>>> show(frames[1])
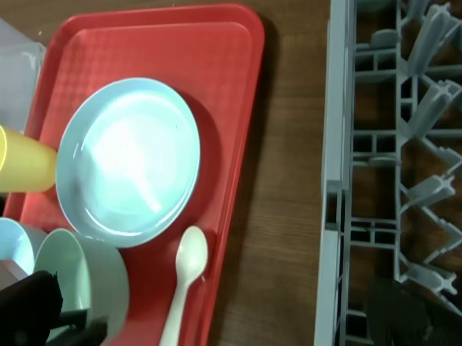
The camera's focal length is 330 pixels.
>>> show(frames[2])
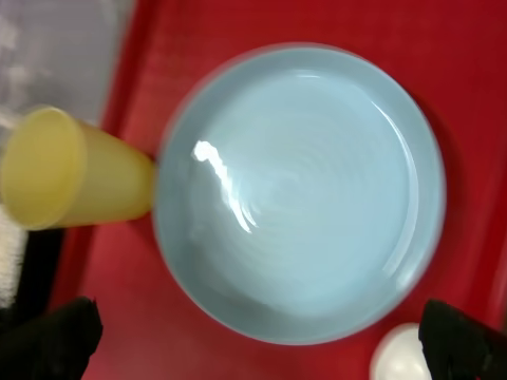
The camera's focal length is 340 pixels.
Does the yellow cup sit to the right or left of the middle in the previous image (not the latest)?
left

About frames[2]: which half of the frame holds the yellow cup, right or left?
left

